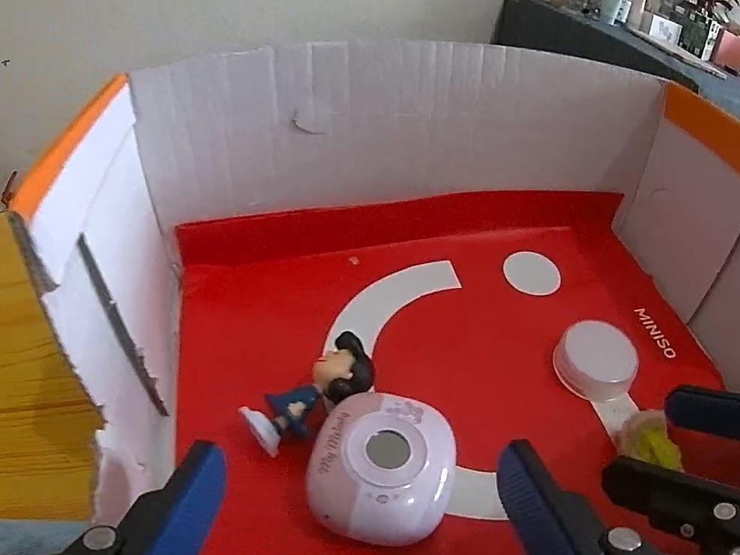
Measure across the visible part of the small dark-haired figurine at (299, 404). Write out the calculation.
Real span ≈ 5.0 cm
Edge pixels: (255, 437), (366, 355)
Span in pixels = √((366 - 255)² + (437 - 355)²) = 138 px
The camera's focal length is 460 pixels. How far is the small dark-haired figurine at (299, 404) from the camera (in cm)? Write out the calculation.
Distance = focal length · real span / span in pixels = 460 · 5.0 / 138 = 16.7 cm
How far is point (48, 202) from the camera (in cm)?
8.7
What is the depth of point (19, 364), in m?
0.190
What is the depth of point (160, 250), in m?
0.194
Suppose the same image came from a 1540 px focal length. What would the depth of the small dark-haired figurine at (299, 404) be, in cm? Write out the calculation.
Distance = focal length · real span / span in pixels = 1540 · 5.0 / 138 = 55.8 cm
